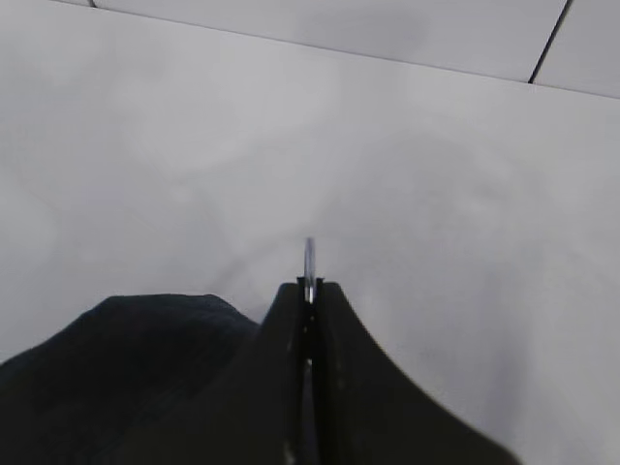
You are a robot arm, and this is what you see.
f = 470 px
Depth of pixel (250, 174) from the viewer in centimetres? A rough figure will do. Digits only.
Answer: 35
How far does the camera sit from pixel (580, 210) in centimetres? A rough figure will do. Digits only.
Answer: 32
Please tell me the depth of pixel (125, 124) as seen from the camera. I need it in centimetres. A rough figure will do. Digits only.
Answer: 38
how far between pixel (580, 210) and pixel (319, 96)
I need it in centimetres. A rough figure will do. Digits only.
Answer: 20
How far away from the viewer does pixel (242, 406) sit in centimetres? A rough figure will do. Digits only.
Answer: 7
